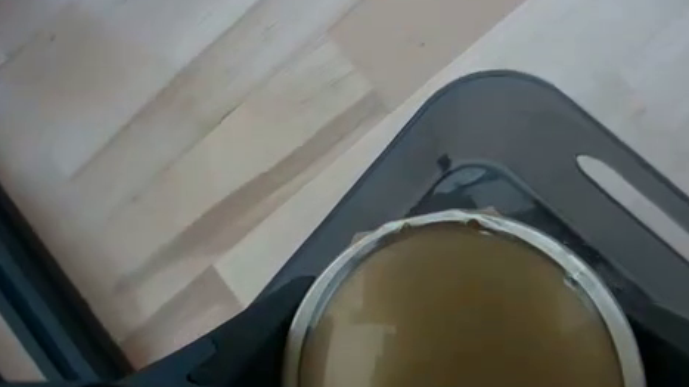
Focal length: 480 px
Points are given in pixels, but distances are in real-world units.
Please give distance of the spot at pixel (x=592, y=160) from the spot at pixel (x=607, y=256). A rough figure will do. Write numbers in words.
Forty-one millimetres
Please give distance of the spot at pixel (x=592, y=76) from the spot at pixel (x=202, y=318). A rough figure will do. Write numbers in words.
Two hundred one millimetres
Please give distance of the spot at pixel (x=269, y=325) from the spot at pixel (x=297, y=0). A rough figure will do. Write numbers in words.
One hundred eighty millimetres
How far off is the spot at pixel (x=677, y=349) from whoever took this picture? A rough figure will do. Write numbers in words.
Sixty-five millimetres
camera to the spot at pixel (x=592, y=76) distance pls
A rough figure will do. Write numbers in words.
One hundred ninety-six millimetres
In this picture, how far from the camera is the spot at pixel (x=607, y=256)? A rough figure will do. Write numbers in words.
One hundred eighty-eight millimetres
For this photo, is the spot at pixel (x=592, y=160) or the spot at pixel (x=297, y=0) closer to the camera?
The spot at pixel (x=592, y=160)
